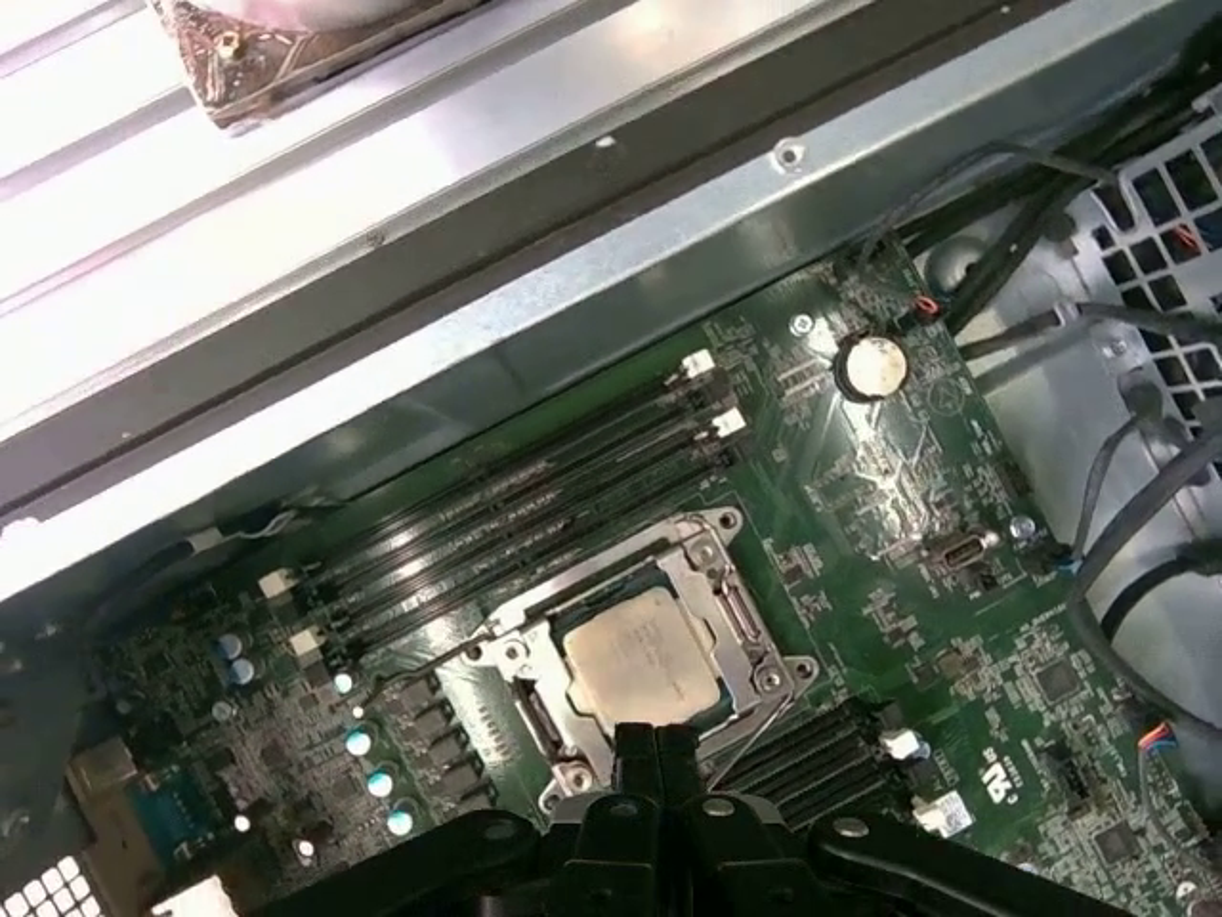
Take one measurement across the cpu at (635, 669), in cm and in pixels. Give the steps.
Real span ≈ 4.5 cm
Edges: (572, 699), (699, 640)
Span in pixels = √((699 − 572)² + (699 − 640)²) = 140 px
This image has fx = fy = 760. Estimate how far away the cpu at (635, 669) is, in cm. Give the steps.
Distance from the camera = focal length × real span ÷ span in pixels = 760 × 4.5 ÷ 140 = 24.4 cm
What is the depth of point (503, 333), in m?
0.103
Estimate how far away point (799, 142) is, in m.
0.103
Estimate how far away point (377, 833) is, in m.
0.248
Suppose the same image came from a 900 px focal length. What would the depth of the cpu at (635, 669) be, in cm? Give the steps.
Distance from the camera = focal length × real span ÷ span in pixels = 900 × 4.5 ÷ 140 = 28.9 cm
